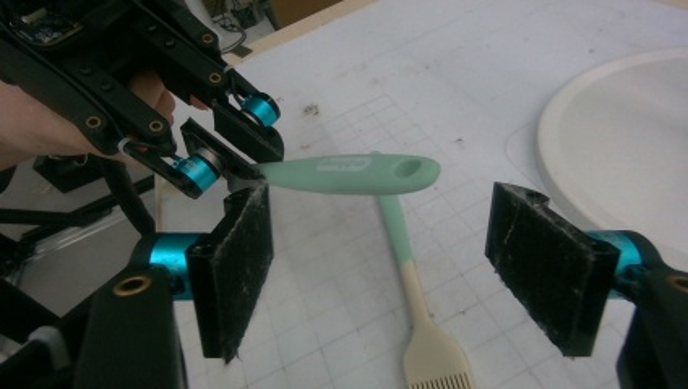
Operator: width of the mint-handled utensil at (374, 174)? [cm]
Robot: ~1.3 centimeters
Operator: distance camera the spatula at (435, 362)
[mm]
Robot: ~180 millimeters
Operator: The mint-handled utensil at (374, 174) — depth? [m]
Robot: ~0.108 meters
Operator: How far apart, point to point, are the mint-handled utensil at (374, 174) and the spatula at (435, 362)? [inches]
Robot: ~4.8 inches
